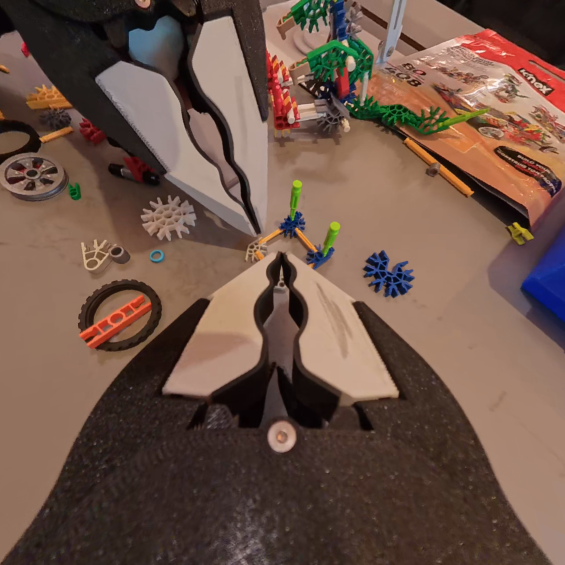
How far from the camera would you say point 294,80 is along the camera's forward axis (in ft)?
0.611

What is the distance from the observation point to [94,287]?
0.528 ft

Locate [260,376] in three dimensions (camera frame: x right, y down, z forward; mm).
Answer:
(-6, 27, 70)

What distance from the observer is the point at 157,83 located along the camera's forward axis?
0.105m

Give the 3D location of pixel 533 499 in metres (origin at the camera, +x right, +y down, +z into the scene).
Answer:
(0.144, 0.124, 0.140)

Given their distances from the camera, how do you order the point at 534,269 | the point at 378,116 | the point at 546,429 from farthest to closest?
the point at 378,116
the point at 534,269
the point at 546,429

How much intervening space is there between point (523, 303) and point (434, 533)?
227mm

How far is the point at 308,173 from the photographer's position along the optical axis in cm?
22.5

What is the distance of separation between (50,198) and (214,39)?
6.68 inches

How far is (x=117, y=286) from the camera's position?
6.17 inches

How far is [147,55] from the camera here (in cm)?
11.5

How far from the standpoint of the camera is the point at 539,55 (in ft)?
2.846

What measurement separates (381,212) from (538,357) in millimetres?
157

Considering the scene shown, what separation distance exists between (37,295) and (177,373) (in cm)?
15.3

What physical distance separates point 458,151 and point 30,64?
1.399 feet

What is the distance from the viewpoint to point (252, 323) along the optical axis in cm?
8.5

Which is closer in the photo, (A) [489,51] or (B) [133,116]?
(B) [133,116]

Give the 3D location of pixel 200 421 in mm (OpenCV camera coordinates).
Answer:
(-20, 34, 60)

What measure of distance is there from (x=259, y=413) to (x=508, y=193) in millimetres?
272

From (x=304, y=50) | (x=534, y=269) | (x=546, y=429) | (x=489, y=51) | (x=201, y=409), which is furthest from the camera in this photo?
(x=489, y=51)

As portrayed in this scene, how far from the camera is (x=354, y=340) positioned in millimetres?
79

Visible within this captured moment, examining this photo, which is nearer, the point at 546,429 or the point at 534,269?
the point at 546,429

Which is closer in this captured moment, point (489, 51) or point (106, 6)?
point (106, 6)
